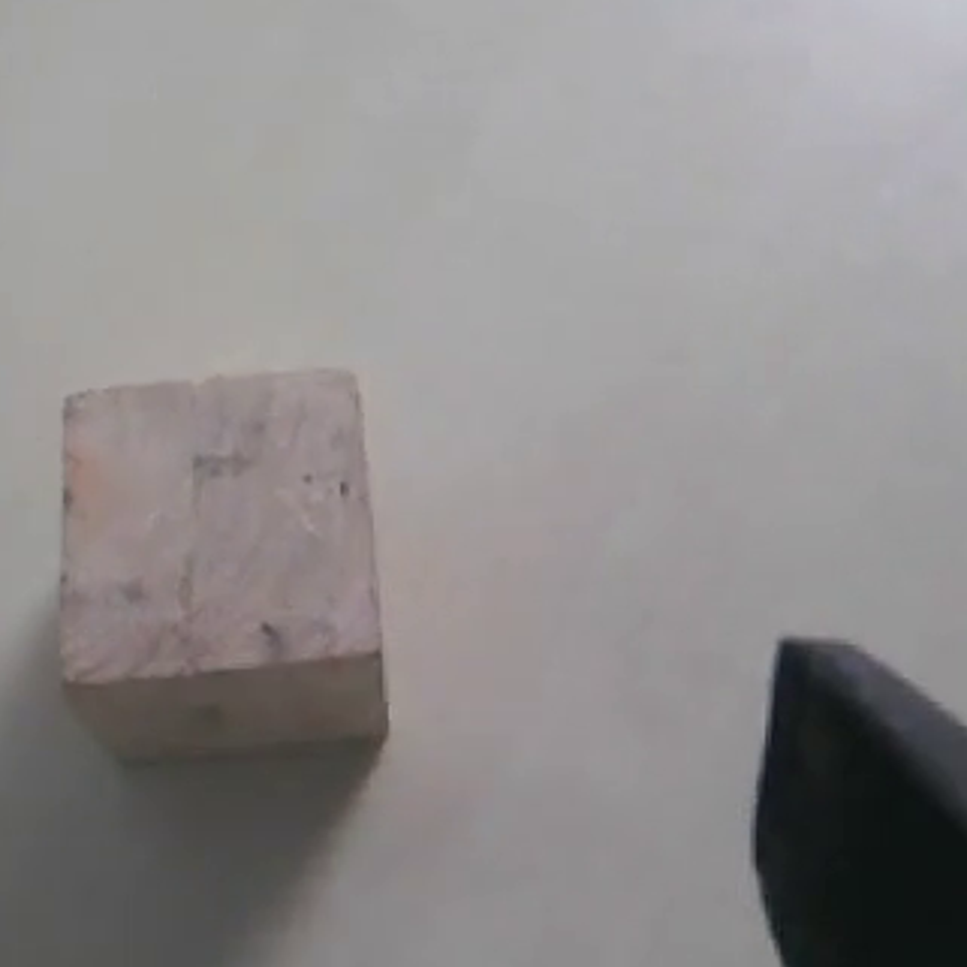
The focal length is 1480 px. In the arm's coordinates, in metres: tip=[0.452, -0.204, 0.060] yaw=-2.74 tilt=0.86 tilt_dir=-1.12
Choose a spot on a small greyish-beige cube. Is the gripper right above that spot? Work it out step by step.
Small greyish-beige cube: pixel (218, 531)
Spot straight below the gripper: (393, 902)
Gap right in the image ≈ -0.021 m
Gap up in the image ≈ 0.038 m
Image right, in the arm's axes = (cos(yaw), sin(yaw)) = (cos(-2.74), sin(-2.74)) = (-0.920, -0.391)
Image up, in the arm's axes = (-sin(yaw), cos(yaw)) = (0.391, -0.920)
Move = gap right × image right + gap up × image up = -0.021 × (-0.920, -0.391) + 0.038 × (0.391, -0.920) = (0.034, -0.027) m
Target = tip + move = (0.452, -0.204) + (0.034, -0.027) = (0.486, -0.231) m
Distance to move = √(0.034² + (-0.027)²) = 0.043 m
Lined up (within 0.02 m)? 0.043 ≥ 0.02, so no
